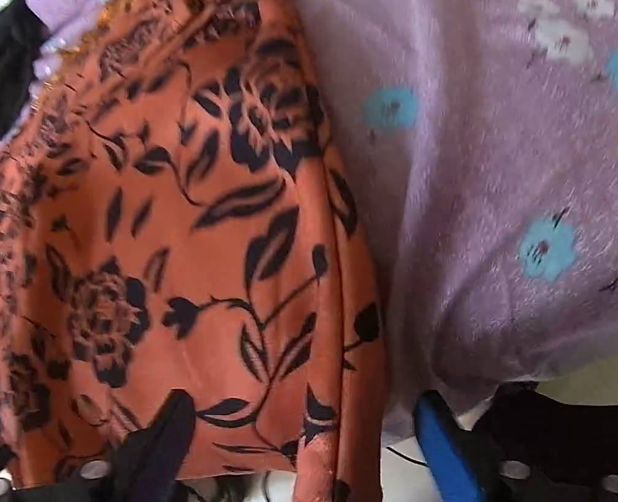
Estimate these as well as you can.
Is pixel (536, 127) out past 20 centimeters from the camera? -> nope
how far is pixel (100, 44) from pixel (67, 409) in real life -> around 31.1 centimeters
From where this photo was taken, how far away is pixel (87, 11)? -> around 43.0 centimeters
